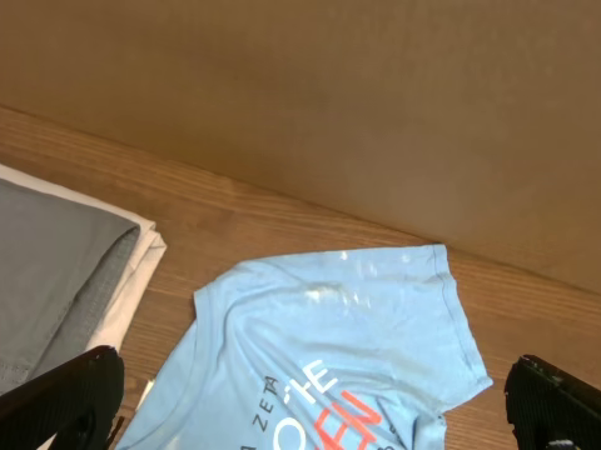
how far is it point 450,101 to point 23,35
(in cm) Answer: about 38.8 cm
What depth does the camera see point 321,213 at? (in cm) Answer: about 53.0 cm
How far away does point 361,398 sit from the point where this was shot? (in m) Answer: about 0.434 m
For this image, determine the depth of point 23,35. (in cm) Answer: about 38.2 cm
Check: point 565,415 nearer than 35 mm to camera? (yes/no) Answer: no
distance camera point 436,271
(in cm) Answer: about 52.7 cm
